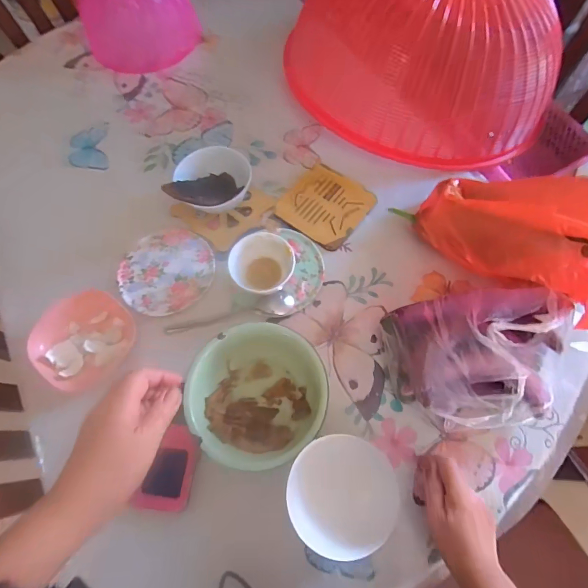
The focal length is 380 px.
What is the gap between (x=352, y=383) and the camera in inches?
22.44

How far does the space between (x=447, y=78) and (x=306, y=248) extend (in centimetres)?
37.4

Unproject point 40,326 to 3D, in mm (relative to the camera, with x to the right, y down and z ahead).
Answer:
(-402, 52, 604)

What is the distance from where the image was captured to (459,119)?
687mm

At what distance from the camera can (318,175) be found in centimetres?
72.8

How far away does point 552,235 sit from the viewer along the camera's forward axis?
47.3 centimetres

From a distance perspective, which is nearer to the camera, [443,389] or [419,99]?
[443,389]

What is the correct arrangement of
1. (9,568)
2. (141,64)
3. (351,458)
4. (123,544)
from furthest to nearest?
1. (141,64)
2. (123,544)
3. (351,458)
4. (9,568)

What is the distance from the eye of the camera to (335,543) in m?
0.43

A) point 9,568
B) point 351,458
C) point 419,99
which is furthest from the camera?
point 419,99

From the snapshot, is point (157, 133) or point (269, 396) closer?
point (269, 396)

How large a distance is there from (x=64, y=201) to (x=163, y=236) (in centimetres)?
21.1

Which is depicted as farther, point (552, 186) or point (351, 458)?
point (552, 186)

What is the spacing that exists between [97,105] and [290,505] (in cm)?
89.4

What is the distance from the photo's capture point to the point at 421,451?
21.04 inches

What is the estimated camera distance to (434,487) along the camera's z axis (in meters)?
0.46

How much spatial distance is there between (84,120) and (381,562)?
3.206 ft

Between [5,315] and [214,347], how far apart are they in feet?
1.23

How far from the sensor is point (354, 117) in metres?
0.74

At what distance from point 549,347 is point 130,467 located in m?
0.54

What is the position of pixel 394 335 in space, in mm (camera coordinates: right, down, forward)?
(145, 60, 553)

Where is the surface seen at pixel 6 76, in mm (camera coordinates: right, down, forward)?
(-674, -509, 893)

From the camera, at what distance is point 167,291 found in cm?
63.6
